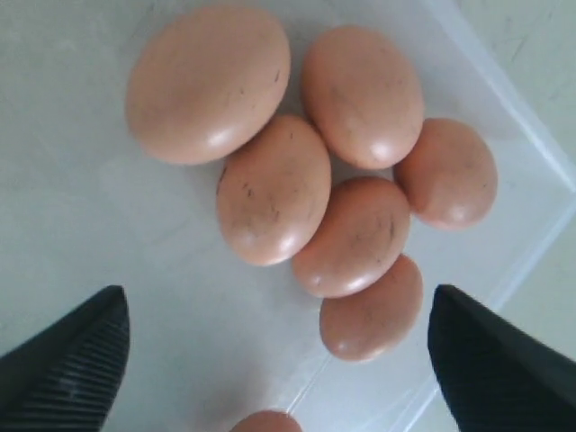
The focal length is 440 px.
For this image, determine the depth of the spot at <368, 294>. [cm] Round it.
It's roughly 20 cm from the lens.
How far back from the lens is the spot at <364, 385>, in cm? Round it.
Approximately 27 cm.
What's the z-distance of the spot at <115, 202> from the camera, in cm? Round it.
18 cm, roughly.
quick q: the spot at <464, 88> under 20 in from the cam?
yes
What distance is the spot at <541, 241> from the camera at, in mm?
Approximately 294 mm.
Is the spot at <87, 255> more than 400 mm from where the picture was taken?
no
